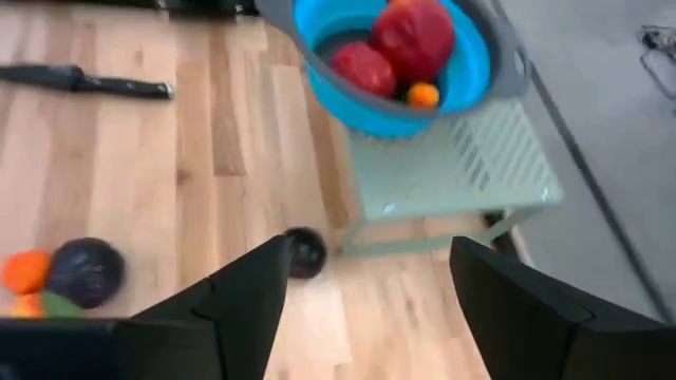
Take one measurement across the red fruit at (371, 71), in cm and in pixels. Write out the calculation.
Physical size ≈ 5.6 cm
Edges: (339, 50), (394, 87)
Size in pixels = √((394 - 339)² + (87 - 50)²) = 66 px
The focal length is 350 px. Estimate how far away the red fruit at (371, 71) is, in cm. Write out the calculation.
Distance = focal length × physical size / size in pixels = 350 × 5.6 / 66 = 29.7 cm
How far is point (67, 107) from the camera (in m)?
0.416
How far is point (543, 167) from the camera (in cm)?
36.3
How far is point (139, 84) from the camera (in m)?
0.437
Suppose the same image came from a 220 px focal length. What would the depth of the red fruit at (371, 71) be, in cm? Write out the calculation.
Distance = focal length × physical size / size in pixels = 220 × 5.6 / 66 = 18.7 cm
